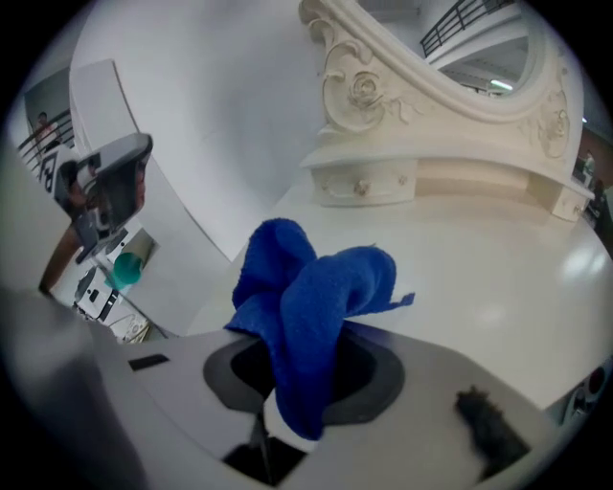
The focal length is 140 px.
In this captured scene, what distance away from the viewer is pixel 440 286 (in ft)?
0.376

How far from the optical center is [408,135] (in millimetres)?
210

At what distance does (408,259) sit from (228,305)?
0.236 m

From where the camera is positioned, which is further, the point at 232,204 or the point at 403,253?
the point at 232,204

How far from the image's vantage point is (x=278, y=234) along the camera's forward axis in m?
0.092

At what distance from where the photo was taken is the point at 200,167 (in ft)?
1.472

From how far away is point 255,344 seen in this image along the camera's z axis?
63 mm

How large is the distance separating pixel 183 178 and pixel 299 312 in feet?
2.687

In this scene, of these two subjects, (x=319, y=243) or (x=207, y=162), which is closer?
(x=319, y=243)

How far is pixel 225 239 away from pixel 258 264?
834 millimetres

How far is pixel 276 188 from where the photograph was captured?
0.444 meters

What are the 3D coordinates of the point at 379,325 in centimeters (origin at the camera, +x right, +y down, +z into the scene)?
(6.4, 7.1, 11.3)

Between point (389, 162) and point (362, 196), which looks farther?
point (362, 196)

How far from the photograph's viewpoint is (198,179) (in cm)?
49.9

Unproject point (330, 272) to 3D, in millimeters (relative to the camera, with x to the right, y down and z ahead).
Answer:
(12, 14, 78)

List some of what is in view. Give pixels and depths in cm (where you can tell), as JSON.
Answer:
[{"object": "cloth", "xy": [312, 306], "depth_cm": 7.1}, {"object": "glossy tabletop", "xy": [478, 286]}]

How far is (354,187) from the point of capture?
0.689ft
